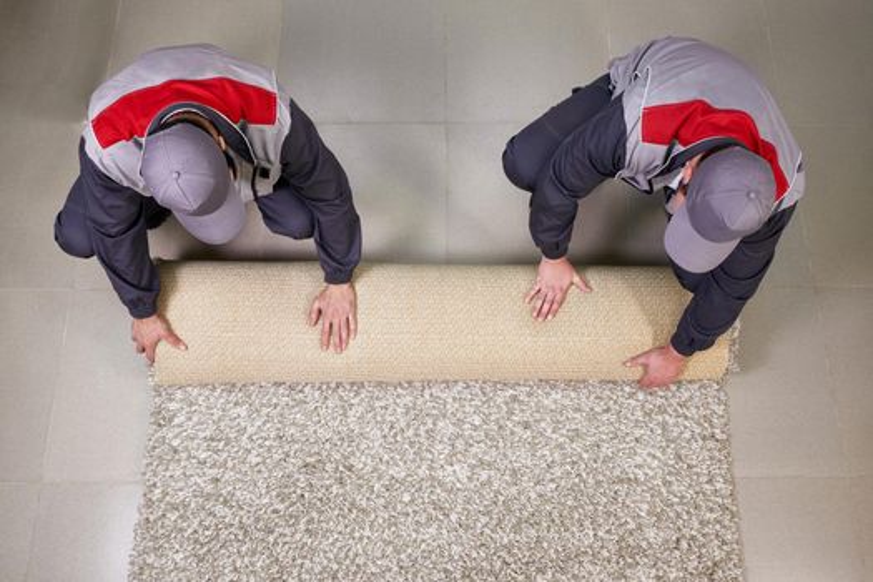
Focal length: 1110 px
> Quick one: depth of the point at [188, 306] in meters? Roughly is fine.
I'd say 2.9 m.
> From the camera's point of view, is the carpet roll or the worker at [679, 158] farther away?
The carpet roll, it's more distant.
> Say how far the worker at [679, 158] is from the carpet roll at [413, 326]. [meters] Roughly is fine.
~0.8 m
> how far away is the floor tile at [784, 391] from the camera in this shot
[meters] Roughly is fine.
Roughly 3.2 m from the viewpoint.
> What distance is the gray baseball cap at [720, 208] from the camera at in meters? Roughly is fine.
Depth: 2.2 m.
> Which is further into the scene, the cap brim at [694, 245] or the point at [210, 350]?
The point at [210, 350] is deeper.
